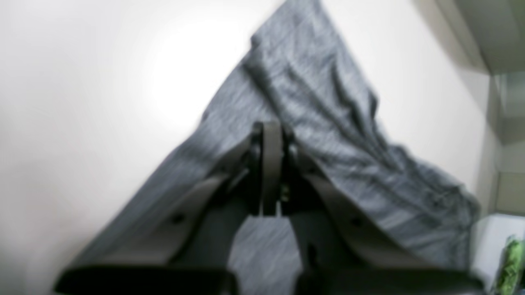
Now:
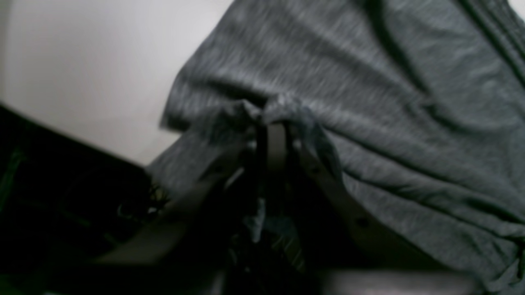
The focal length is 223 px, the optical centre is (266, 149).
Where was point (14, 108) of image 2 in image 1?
out of view
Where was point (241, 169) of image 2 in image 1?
on the gripper
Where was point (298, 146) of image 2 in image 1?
on the gripper
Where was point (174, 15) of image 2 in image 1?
out of view
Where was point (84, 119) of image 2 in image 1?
out of view
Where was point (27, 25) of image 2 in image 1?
out of view
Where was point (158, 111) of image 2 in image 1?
out of view
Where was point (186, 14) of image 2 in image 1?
out of view
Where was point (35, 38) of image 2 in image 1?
out of view
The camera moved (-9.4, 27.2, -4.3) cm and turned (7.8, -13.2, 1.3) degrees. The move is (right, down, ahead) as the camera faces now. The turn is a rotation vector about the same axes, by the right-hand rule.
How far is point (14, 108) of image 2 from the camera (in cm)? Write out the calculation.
In image 1: out of view, so can't triangulate
Depth ≈ 12.5 cm
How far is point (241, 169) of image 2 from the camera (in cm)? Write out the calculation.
In image 1: it moves with the camera, so can't triangulate
Depth ≈ 8.7 cm
